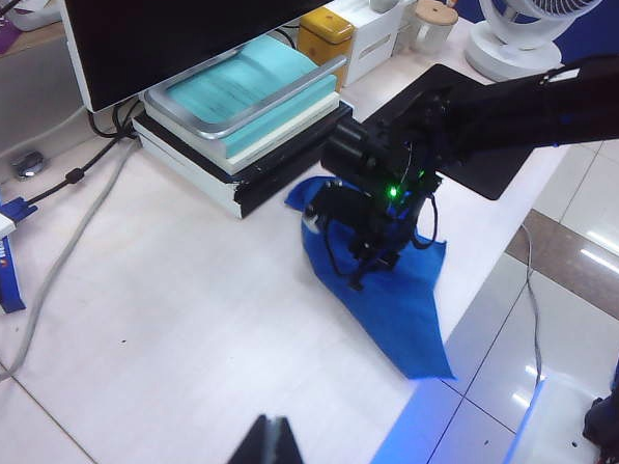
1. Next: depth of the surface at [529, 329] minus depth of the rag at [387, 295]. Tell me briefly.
The surface at [529, 329] sits 37.0 inches further back.
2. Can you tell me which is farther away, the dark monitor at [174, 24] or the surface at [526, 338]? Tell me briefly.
The more distant is the surface at [526, 338].
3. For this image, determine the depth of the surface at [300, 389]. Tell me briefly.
I'd say 20.8 inches.
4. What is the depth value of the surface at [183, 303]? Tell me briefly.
It's roughly 22.7 inches from the lens.
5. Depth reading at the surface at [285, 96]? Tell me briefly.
27.0 inches or so.
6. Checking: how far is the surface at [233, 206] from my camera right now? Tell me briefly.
I'd estimate 26.2 inches.
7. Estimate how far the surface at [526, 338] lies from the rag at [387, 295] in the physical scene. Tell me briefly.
Roughly 44.3 inches.
